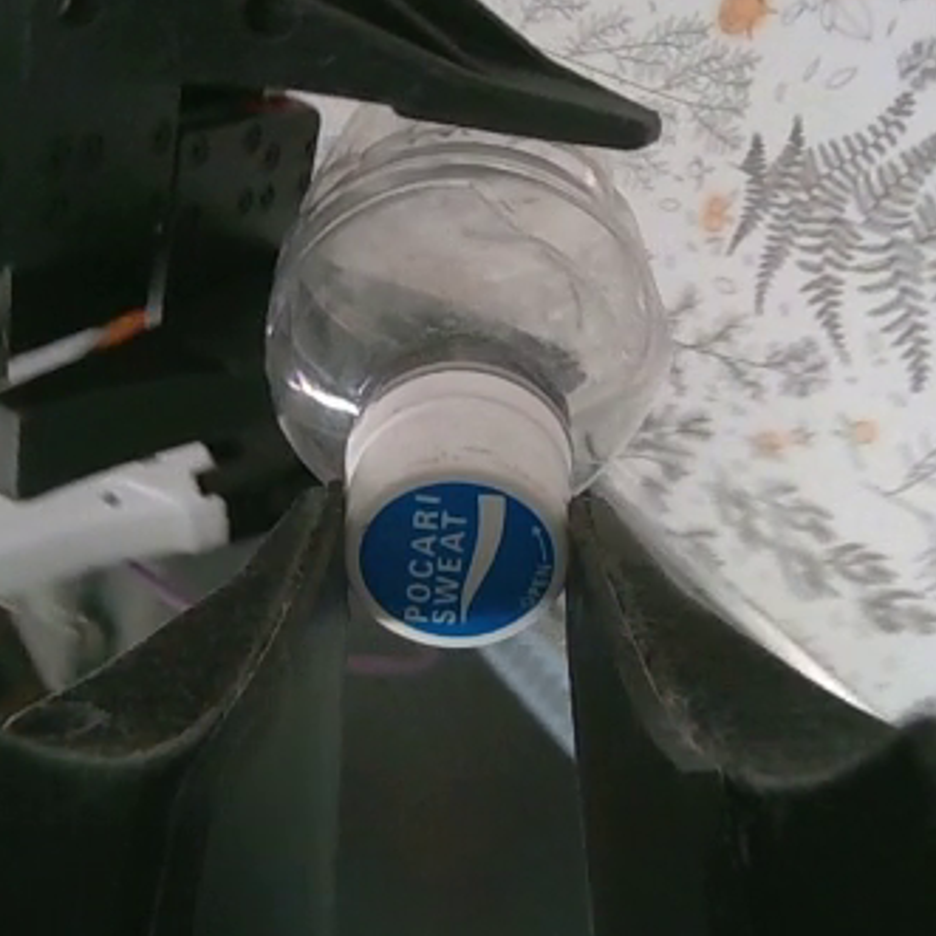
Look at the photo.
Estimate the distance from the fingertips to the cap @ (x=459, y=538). about 0.027 m
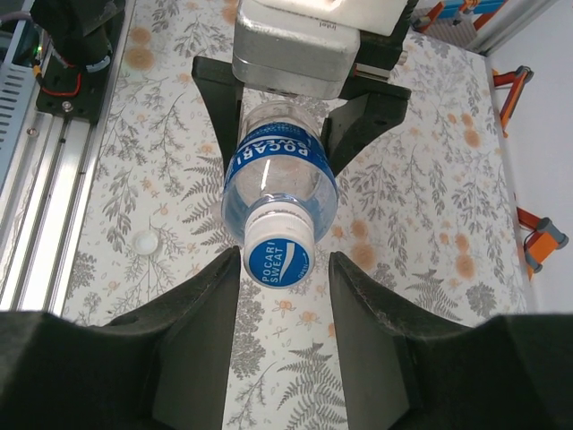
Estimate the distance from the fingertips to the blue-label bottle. about 0.044 m
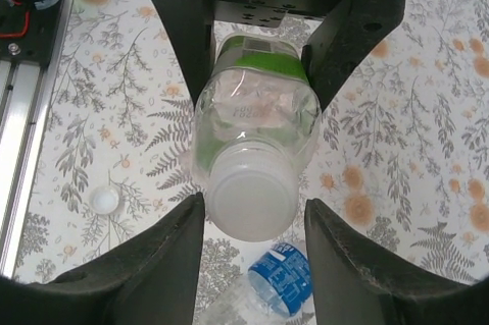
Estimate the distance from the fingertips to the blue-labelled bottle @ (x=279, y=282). about 0.267 m
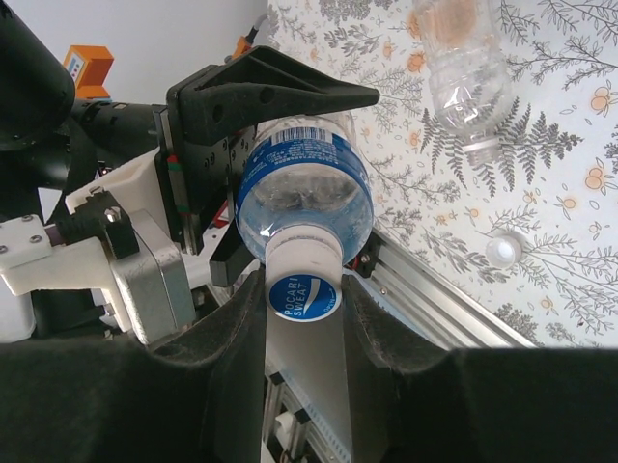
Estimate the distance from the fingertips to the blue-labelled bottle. about 0.038 m
